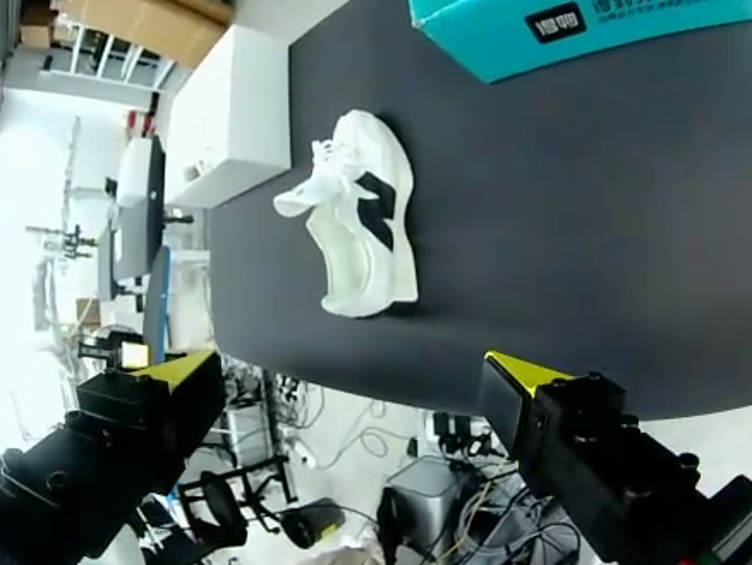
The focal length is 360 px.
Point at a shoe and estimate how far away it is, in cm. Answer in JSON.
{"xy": [361, 229], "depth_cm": 43.3}
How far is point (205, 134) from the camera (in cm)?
75.0
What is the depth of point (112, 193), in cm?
277.2
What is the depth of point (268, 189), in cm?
74.6
